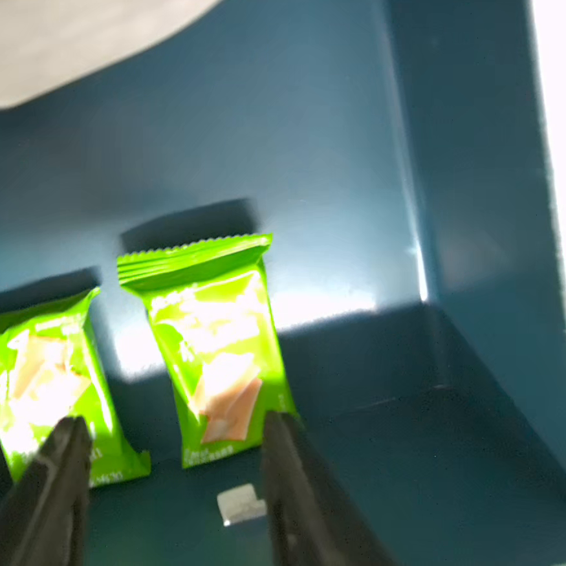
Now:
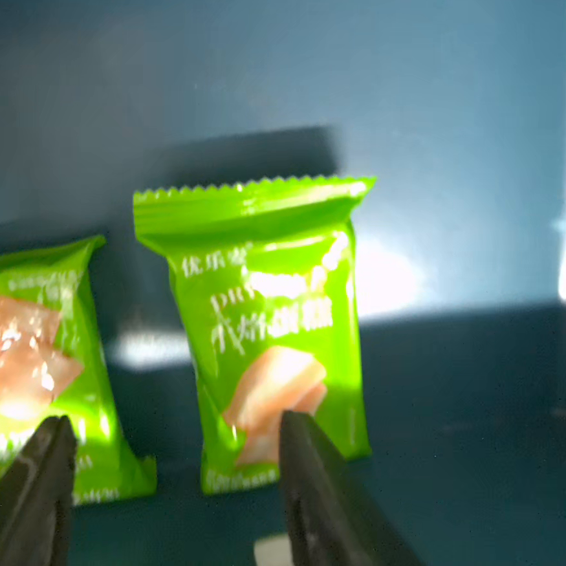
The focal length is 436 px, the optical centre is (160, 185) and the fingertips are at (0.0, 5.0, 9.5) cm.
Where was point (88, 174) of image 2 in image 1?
[80, 246]
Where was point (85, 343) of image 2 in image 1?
[91, 364]
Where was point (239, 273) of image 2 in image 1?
[191, 304]
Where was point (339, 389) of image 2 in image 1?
[270, 380]
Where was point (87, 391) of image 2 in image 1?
[94, 398]
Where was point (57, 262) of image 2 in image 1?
[67, 308]
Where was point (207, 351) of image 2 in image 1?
[176, 362]
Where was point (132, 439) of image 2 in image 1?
[129, 432]
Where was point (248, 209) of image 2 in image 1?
[192, 261]
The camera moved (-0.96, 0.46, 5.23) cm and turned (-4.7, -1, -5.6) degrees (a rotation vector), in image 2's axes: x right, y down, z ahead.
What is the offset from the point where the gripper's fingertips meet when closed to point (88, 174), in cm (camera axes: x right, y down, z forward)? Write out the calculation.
Same point in image 1: (80, 246)
Lens distortion: small, but non-square pixels can throw off triangulation
Estimated depth: about 11.8 cm
Right of the camera = (x - centre x) * depth / focal length = (88 - 160) * 11.8 / 436 = -1.9 cm
Down from the camera = (y - centre y) * depth / focal length = (174 - 185) * 11.8 / 436 = -0.3 cm
From the fingertips = (right, down, depth) - fingertips = (-1.9, -0.3, 11.8) - (0.0, 5.0, 9.5) = (-1.9, -5.3, 2.3) cm
Is that point where the fingertips would close? no
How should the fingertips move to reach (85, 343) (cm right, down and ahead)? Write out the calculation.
Same point in image 1: (91, 364)
Lens distortion: small, but non-square pixels can throw off triangulation
Estimated depth: about 11.3 cm
Right of the camera: about -1.9 cm
Down from the camera: about 3.9 cm
From the fingertips = (right, down, depth) - fingertips = (-1.9, 3.9, 11.3) - (0.0, 5.0, 9.5) = (-1.9, -1.1, 1.8) cm
Is that point where the fingertips would close? no
